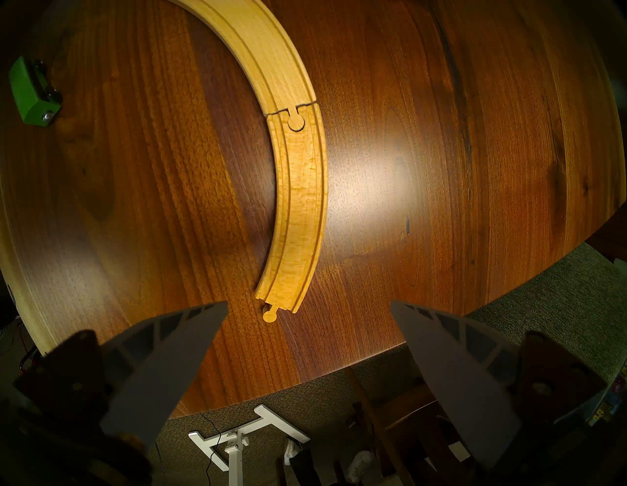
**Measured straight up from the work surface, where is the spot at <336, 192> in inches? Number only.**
0.0

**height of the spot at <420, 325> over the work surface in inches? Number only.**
5.1

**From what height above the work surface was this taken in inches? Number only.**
7.6

